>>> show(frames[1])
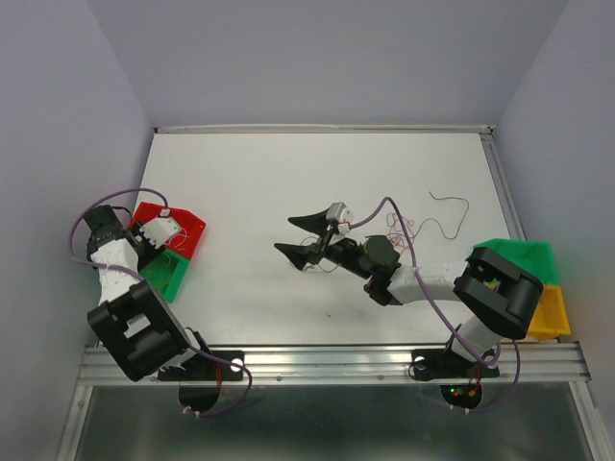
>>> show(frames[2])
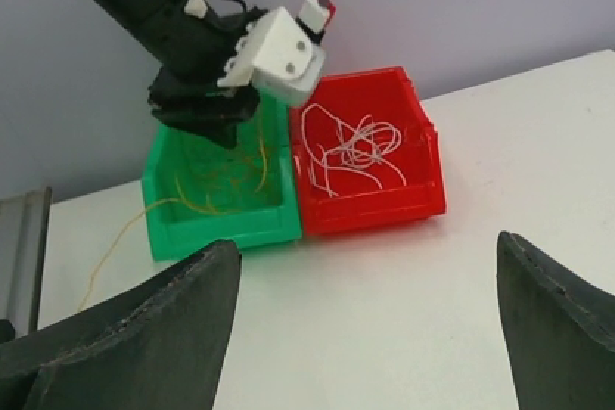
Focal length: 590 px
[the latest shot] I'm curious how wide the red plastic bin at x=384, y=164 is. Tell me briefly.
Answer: Probably around 119 mm.
